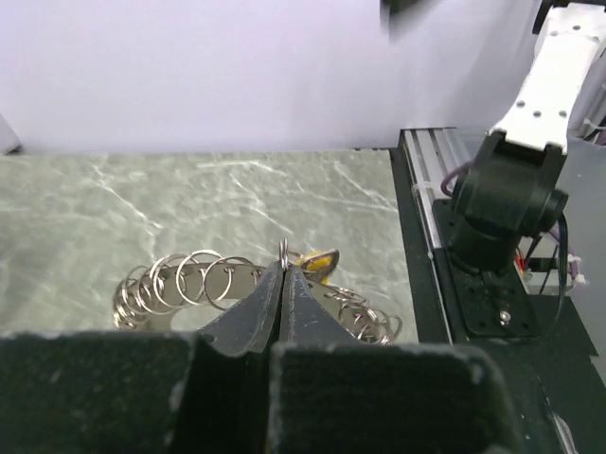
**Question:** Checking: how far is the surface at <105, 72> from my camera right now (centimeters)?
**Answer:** Roughly 59 cm

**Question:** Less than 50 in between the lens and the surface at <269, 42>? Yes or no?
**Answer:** Yes

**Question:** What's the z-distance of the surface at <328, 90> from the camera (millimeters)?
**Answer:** Roughly 592 mm

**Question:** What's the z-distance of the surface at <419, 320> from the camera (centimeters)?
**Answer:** Roughly 38 cm

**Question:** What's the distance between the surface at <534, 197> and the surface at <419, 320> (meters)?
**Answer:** Roughly 0.16 m

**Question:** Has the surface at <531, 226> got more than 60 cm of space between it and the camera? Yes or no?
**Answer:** No

